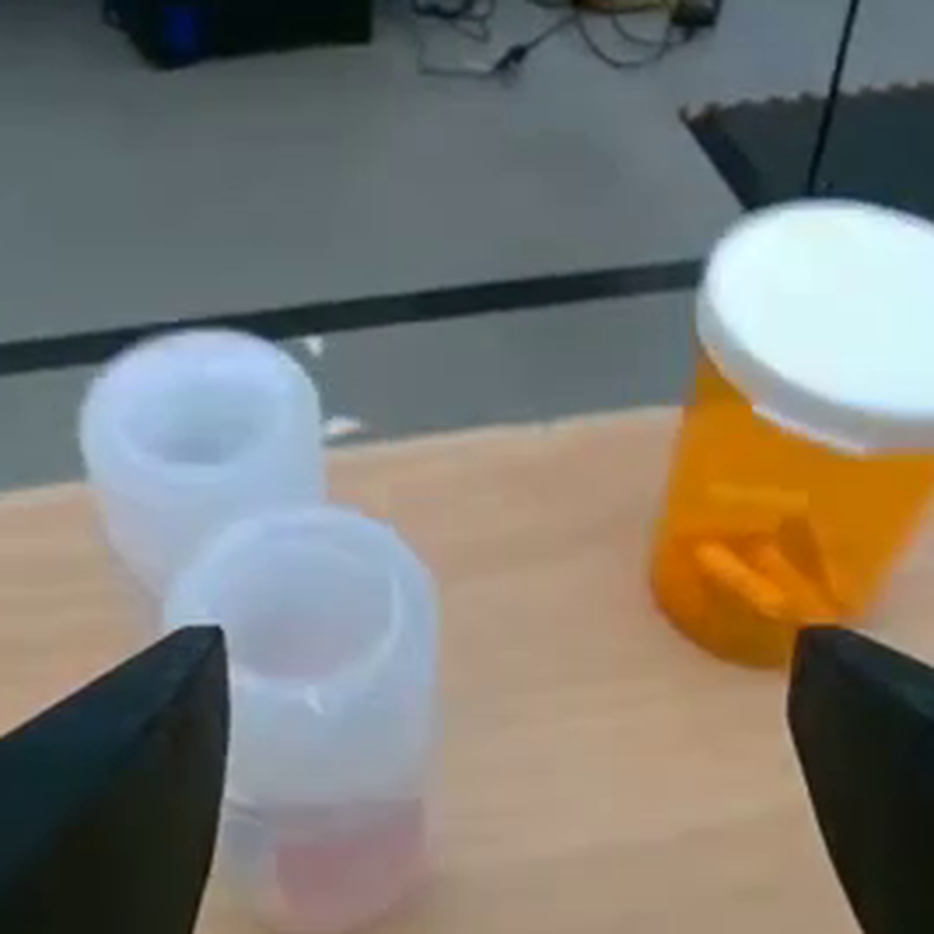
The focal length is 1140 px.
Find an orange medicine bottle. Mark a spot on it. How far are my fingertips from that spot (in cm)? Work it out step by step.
Where the fingertips would meet: at (502, 685), depth: about 11.0 cm
Orange medicine bottle: at (865, 316), depth: about 15.0 cm
Ahead = object depth - fingertip depth = 15.0 - 11.0 = 4.0 cm
Right of the fingertips: about 5.2 cm
Down from the fingertips: about -4.2 cm
Straight-line distance = sqrt(ahead^2 + right^2 + down^2) = sqrt(4.0^2 + 5.2^2 + (-4.2)^2) = 7.8 cm
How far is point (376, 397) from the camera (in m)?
1.601
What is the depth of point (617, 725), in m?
0.183
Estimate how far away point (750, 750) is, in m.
0.181
